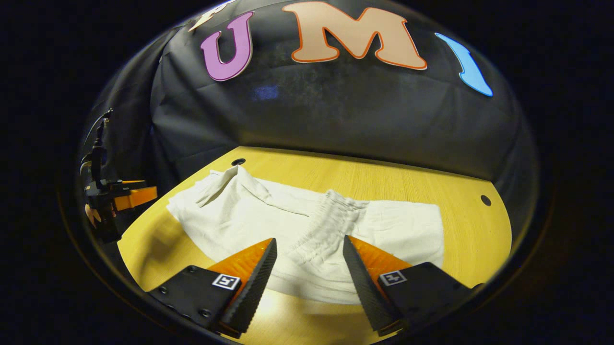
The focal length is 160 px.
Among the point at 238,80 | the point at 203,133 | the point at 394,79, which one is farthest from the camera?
the point at 203,133

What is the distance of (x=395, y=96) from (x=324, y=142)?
130 mm

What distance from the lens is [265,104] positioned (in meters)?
0.206

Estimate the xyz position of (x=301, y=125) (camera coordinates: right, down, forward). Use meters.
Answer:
(-0.010, -0.087, 0.218)

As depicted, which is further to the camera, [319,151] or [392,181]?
[319,151]

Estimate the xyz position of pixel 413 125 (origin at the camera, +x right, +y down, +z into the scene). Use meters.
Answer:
(0.137, -0.074, 0.154)

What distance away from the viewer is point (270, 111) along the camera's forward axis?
0.705 feet

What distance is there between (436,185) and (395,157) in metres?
0.078

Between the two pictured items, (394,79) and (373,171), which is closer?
(394,79)

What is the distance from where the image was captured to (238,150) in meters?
0.304

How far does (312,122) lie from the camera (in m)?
0.209

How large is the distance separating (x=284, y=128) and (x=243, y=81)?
4.54 inches

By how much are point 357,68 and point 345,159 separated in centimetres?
15.1

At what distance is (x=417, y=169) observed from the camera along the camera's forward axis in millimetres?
185

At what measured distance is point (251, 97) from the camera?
0.203 metres

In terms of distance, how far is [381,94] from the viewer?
0.476ft

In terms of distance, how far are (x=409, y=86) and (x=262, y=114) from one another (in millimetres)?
221

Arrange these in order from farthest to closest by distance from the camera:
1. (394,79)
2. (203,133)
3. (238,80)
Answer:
(203,133) → (238,80) → (394,79)

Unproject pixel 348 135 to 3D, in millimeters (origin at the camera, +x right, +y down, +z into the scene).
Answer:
(57, -65, 204)

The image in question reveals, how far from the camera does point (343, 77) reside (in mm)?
146

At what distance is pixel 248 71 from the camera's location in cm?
16.7

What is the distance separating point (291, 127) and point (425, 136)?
19.9 cm
